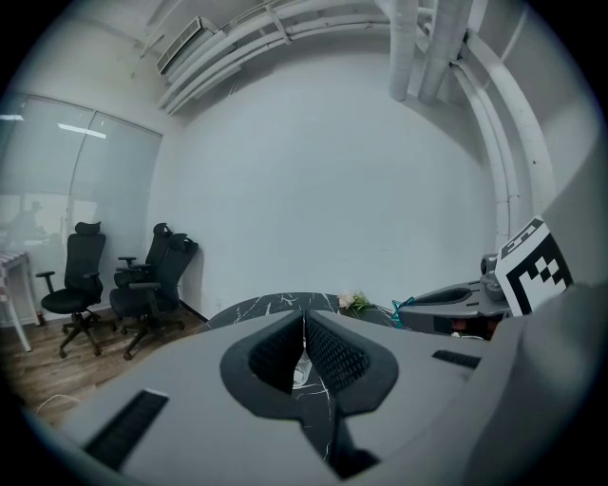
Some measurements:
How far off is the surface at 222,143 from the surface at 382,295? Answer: approx. 1883 millimetres
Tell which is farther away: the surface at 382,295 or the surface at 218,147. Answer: the surface at 218,147
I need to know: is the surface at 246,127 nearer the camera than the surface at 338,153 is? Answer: no
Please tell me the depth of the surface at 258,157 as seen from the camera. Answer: approx. 1022 millimetres
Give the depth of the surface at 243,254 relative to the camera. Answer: approx. 1078 millimetres
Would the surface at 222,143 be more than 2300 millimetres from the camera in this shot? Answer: no
